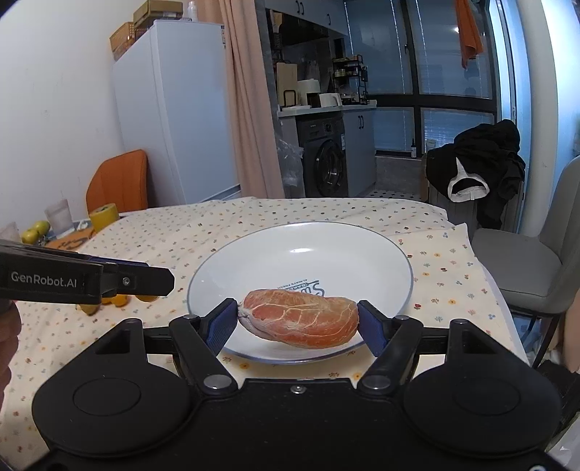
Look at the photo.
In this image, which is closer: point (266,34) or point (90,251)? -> Point (90,251)
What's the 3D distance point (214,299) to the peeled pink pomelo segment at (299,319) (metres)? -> Approx. 0.148 m
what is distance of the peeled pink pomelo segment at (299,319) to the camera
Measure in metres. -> Approx. 0.126 m
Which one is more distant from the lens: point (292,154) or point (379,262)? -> Point (292,154)
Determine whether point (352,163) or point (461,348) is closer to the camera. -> Point (461,348)
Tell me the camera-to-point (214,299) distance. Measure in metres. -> Approx. 0.248 m
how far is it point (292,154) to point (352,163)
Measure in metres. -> Approx. 0.877 m
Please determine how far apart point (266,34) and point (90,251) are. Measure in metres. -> Approx. 1.499 m
